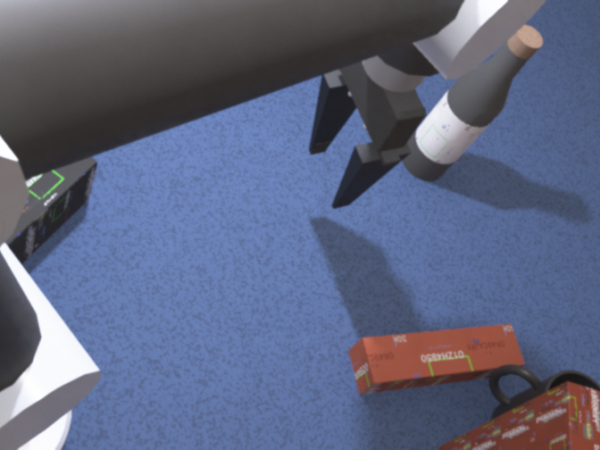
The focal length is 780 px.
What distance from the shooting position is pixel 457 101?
2.796 ft

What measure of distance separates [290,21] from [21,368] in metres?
0.264

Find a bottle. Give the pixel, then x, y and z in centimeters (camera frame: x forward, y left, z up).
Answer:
(468, 108), at (84.6, -18.2, 12.6)

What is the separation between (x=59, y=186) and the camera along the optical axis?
27.70 inches

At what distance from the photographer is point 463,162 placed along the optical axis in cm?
99.7

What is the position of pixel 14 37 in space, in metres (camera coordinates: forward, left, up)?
(0.244, 0.089, 0.058)

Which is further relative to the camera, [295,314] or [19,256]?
[295,314]

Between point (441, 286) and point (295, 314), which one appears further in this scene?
point (441, 286)

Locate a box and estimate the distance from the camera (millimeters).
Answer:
(432,357), 793 millimeters

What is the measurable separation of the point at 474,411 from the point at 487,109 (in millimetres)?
322

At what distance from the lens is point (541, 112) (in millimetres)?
1097

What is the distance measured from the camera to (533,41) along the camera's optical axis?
783 mm

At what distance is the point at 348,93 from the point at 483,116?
0.754 ft

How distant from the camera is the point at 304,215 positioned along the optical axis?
87.0 centimetres

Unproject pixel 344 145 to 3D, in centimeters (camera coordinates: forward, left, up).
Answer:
(94.1, -5.3, 9.6)

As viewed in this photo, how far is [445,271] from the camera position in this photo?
900 mm

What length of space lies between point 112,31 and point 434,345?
1.961ft

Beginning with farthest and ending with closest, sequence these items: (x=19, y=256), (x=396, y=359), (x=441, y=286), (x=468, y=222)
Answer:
(x=468, y=222), (x=441, y=286), (x=396, y=359), (x=19, y=256)

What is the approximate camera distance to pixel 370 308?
841mm
